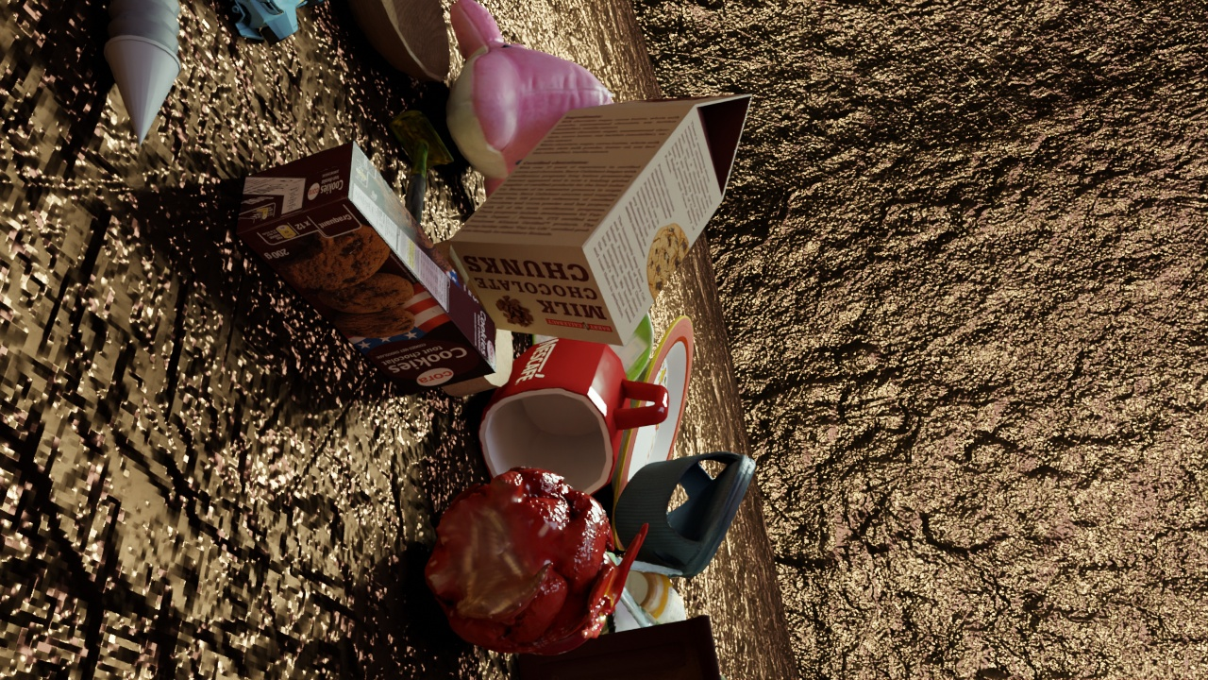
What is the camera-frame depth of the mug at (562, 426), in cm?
56.9
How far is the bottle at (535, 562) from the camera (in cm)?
43.9
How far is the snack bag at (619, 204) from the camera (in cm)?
54.1
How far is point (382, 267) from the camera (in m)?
0.39
